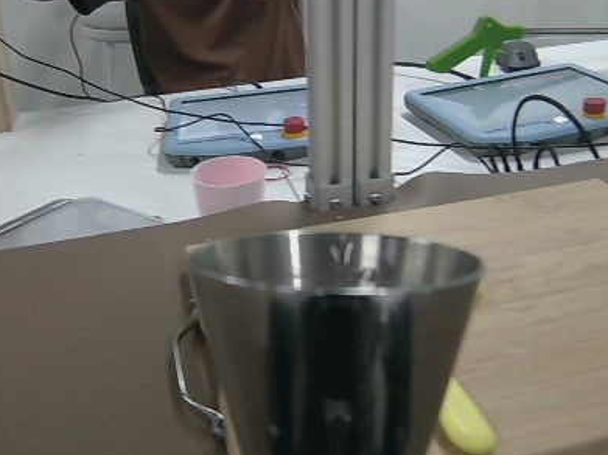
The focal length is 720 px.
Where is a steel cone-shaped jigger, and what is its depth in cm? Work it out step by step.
Pixel: (335, 329)
Edges: (213, 366), (451, 366)
Apparent size = 451 - 213 = 238 px
Actual size ~ 3.9 cm
Depth = focal length * actual size / apparent size = 720 * 3.9 / 238 = 11.8 cm
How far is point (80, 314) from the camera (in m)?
0.473
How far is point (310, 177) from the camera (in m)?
0.574
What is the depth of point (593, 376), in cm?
36.3
